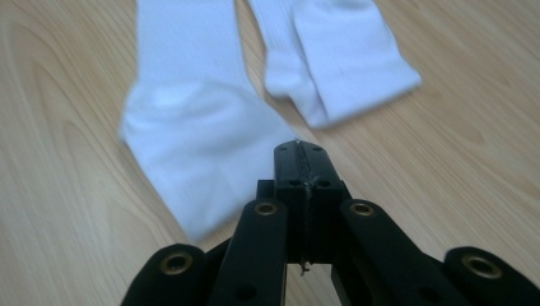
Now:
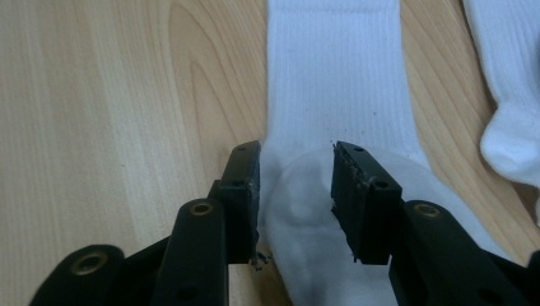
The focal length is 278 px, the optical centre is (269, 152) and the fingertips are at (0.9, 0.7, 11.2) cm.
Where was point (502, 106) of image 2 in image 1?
[271, 52]
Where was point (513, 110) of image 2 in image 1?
[279, 54]
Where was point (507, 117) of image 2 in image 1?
[275, 59]
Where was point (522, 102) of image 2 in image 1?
[284, 49]
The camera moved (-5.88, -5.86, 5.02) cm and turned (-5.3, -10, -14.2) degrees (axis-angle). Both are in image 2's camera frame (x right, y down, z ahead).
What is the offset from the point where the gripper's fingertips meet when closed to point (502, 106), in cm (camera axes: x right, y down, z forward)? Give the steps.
Match in image 1: (271, 52)
Lens distortion: small
Without the rotation = (271, 52) rotated by (5.3, 10, 14.2) degrees = (350, 29)
Disparity in x = 350 − 502 = -152 px
Pixels from centre = 350 − 269 = 81 px
Depth = (focal length × move right − pixels from centre × move ahead) / disparity = (278 × (-5.88) − 81 × 5.02) / (-152) = (-1634.64 − 406.62) / (-152) = -2041.26 / (-152) = 13.4 cm
Right of the camera ≈ 11.4 cm
Down from the camera ≈ -2.3 cm
From the fingertips = (right, down, depth) − fingertips = (11.4, -2.3, 13.4) − (0.9, 0.7, 11.2) = (10.5, -3.0, 2.2) cm
Between the fingers? no
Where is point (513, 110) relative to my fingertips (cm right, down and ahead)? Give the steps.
Match in image 1: (279, 54)
Lens distortion: small
Without the rotation = (279, 54) rotated by (5.3, 10, 14.2) degrees = (358, 33)
Disparity in x = 358 − 513 = -155 px
Pixels from centre = 358 − 269 = 89 px
Depth = (focal length × move right − pixels from centre × move ahead) / disparity = (278 × (-5.88) − 89 × 5.02) / (-155) = (-1634.64 − 446.78) / (-155) = -2081.42 / (-155) = 13.4 cm
Right of the camera ≈ 11.9 cm
Down from the camera ≈ -2.1 cm
From the fingertips = (right, down, depth) − fingertips = (11.9, -2.1, 13.4) − (0.9, 0.7, 11.2) = (11.0, -2.8, 2.2) cm
Between the fingers? no
